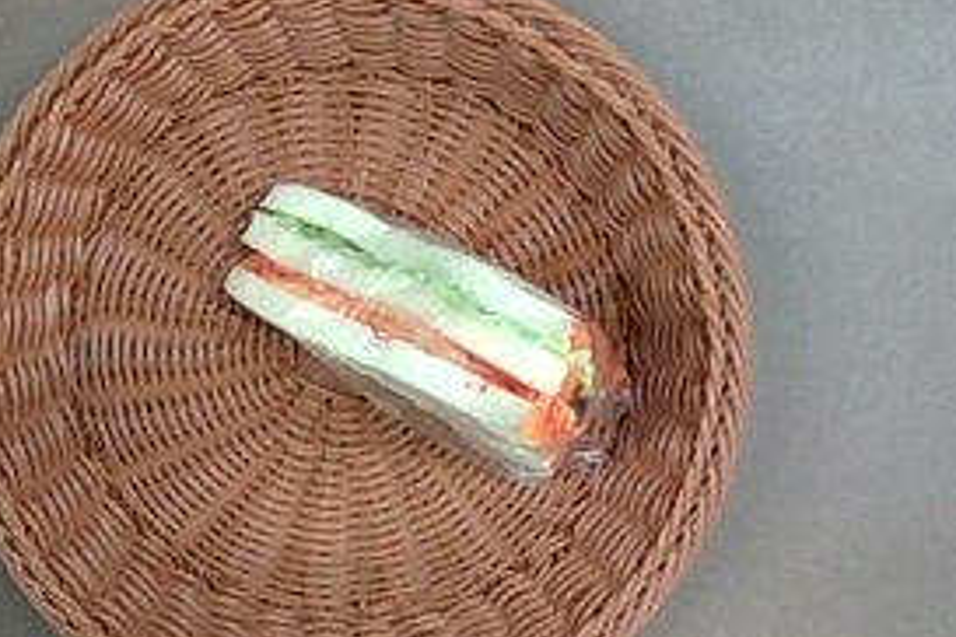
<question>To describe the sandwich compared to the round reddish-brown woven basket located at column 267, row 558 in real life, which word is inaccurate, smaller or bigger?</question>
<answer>Bigger</answer>
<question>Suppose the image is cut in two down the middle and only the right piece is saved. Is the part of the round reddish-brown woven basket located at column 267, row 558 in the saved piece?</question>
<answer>No</answer>
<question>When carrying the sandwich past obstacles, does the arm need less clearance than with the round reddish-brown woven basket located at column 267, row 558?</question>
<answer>Yes</answer>
